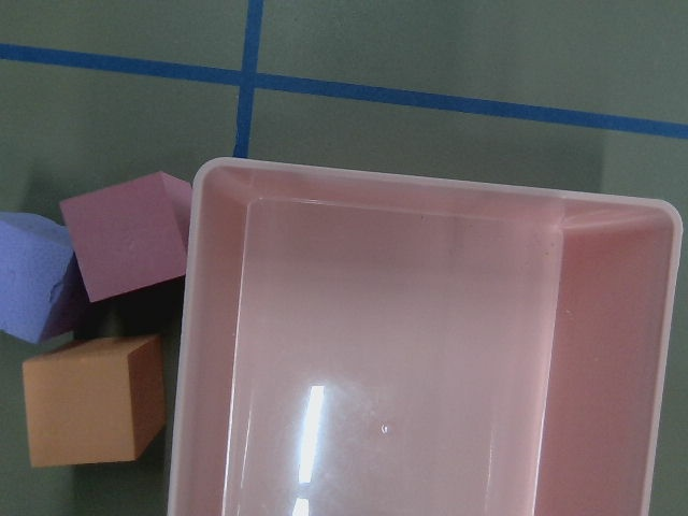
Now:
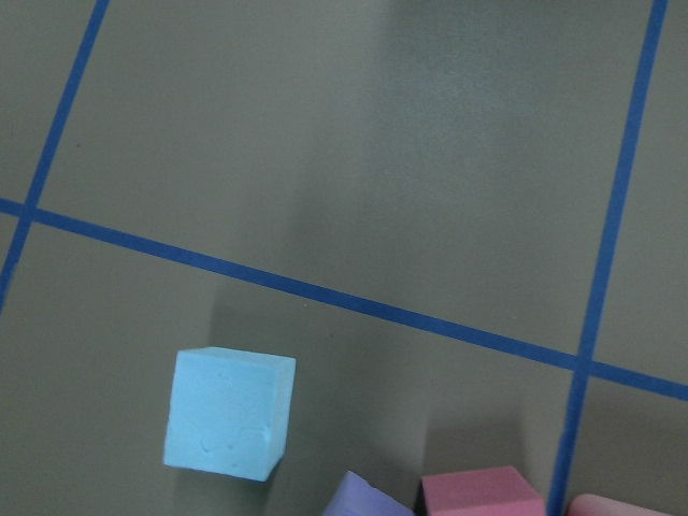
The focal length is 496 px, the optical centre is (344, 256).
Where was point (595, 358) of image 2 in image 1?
[258, 70]
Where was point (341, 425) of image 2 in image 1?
[21, 174]
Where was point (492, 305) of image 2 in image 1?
[153, 33]
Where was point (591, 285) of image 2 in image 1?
out of view
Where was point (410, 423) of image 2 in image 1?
[89, 160]
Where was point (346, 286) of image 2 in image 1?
[2, 35]
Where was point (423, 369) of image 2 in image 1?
[93, 107]
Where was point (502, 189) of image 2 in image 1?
out of view
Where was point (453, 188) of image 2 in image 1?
out of view
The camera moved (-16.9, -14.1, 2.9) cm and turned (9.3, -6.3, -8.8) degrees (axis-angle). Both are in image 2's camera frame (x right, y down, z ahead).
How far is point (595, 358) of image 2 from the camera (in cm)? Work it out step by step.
Match in image 1: (258, 70)
Lens distortion: small
Without the rotation = (258, 70) rotated by (-9.3, 6.3, 8.8) degrees = (338, 152)
Shift in x = 338 - 595 = -257 px
Pixels from centre = 338 - 344 = -6 px
Depth = (focal length * move right - pixels from centre * move ahead) / shift = (496 * (-16.9) - (-6) * 2.9) / (-257) = (-8382.4 - (-17.4)) / (-257) = -8365 / (-257) = 32.5 cm
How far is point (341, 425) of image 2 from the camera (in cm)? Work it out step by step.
Match in image 1: (21, 174)
Lens distortion: small
Without the rotation = (21, 174) rotated by (-9.3, 6.3, 8.8) degrees = (108, 217)
Shift in x = 108 - 341 = -233 px
Pixels from centre = 108 - 344 = -236 px
Depth = (focal length * move right - pixels from centre * move ahead) / shift = (496 * (-16.9) - (-236) * 2.9) / (-233) = (-8382.4 - (-684.4)) / (-233) = -7698 / (-233) = 33.0 cm
